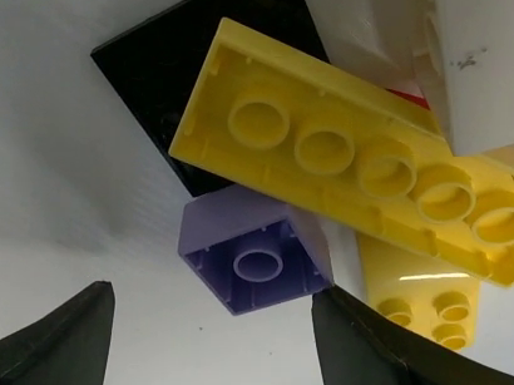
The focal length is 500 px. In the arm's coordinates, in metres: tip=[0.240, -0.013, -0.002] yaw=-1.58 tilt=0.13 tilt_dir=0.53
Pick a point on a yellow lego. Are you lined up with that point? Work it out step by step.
Yellow lego: pixel (276, 122)
Going straight down, the gripper lands at: (213, 254)
Error right in the image ≈ 0.015 m
Error up in the image ≈ 0.062 m
Image right, in the arm's axes = (cos(yaw), sin(yaw)) = (cos(-1.58), sin(-1.58)) = (-0.009, -1.000)
Image up, in the arm's axes = (-sin(yaw), cos(yaw)) = (1.000, -0.009)
Move = error right × image right + error up × image up = 0.015 × (-0.009, -1.000) + 0.062 × (1.000, -0.009) = (0.062, -0.016) m
Goal = tip + move = (0.240, -0.013) + (0.062, -0.016) = (0.302, -0.029) m
Distance to move = √(0.062² + (-0.016)²) = 0.064 m
Lined up (within 0.02 m)? 0.064 ≥ 0.02, so no
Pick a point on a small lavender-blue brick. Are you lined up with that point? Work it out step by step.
Small lavender-blue brick: pixel (256, 248)
Going straight down, the gripper lands at: (213, 254)
Error right in the image ≈ 0.013 m
Error up in the image ≈ 0.029 m
Image right, in the arm's axes = (cos(yaw), sin(yaw)) = (cos(-1.58), sin(-1.58)) = (-0.009, -1.000)
Image up, in the arm's axes = (-sin(yaw), cos(yaw)) = (1.000, -0.009)
Move = error right × image right + error up × image up = 0.013 × (-0.009, -1.000) + 0.029 × (1.000, -0.009) = (0.029, -0.013) m
Goal = tip + move = (0.240, -0.013) + (0.029, -0.013) = (0.269, -0.026) m
Distance to move = √(0.029² + (-0.013)²) = 0.032 m
Lined up (within 0.02 m)? 0.032 ≥ 0.02, so no
